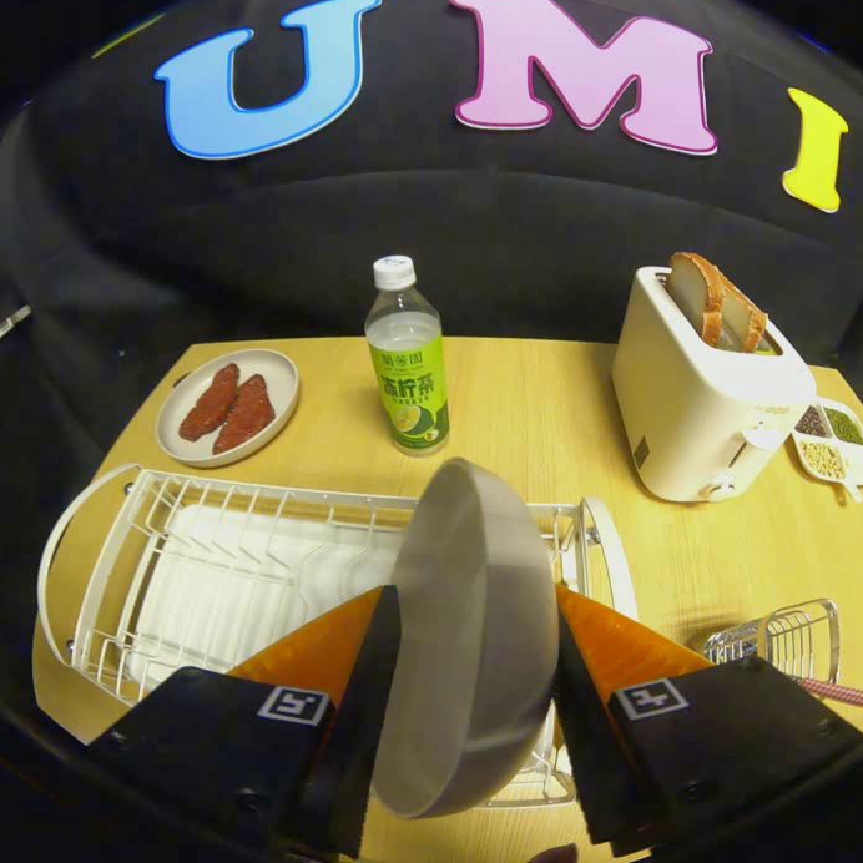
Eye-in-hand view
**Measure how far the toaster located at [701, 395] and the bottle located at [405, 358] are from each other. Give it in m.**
0.218m

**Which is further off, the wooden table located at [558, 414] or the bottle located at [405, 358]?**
the wooden table

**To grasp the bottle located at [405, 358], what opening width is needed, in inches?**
2.2in

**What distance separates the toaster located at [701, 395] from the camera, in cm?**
25.3cm

